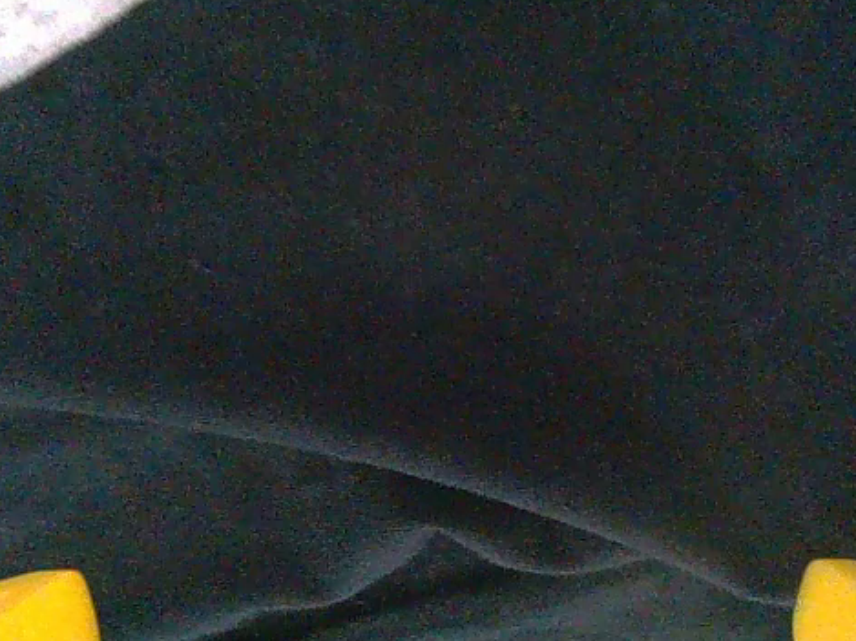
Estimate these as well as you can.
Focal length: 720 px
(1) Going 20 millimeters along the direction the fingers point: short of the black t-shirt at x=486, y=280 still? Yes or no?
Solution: Yes
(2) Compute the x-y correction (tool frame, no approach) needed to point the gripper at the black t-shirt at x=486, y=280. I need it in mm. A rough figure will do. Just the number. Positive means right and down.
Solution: 7, -30
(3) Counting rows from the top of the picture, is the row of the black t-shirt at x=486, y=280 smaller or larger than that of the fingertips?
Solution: Smaller
